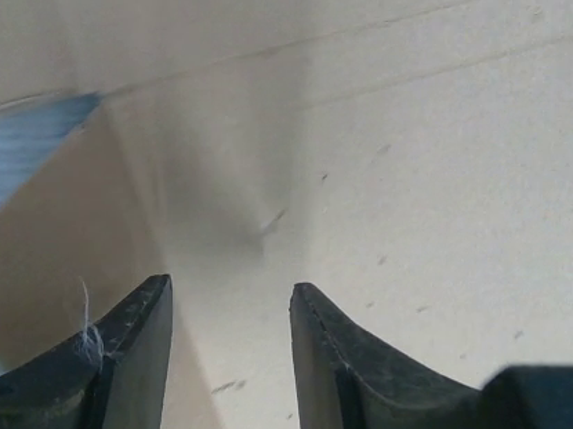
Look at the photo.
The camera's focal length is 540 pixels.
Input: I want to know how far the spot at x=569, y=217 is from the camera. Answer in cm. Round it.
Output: 19 centimetres.
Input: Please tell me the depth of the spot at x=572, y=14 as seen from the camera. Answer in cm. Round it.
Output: 15 centimetres.
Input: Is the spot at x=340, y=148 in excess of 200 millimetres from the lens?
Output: No.
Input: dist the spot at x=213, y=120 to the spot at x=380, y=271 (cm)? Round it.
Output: 8 centimetres.
